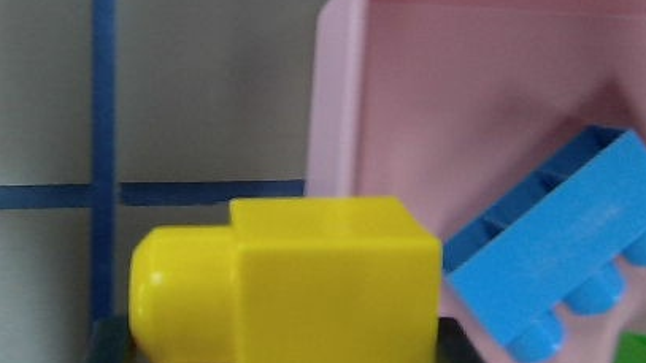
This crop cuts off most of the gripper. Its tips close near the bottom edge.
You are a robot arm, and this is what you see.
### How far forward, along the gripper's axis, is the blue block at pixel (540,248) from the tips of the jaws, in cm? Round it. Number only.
13

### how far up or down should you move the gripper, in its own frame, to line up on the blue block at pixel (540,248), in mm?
down: 23

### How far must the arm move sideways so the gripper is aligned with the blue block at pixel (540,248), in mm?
right: 111

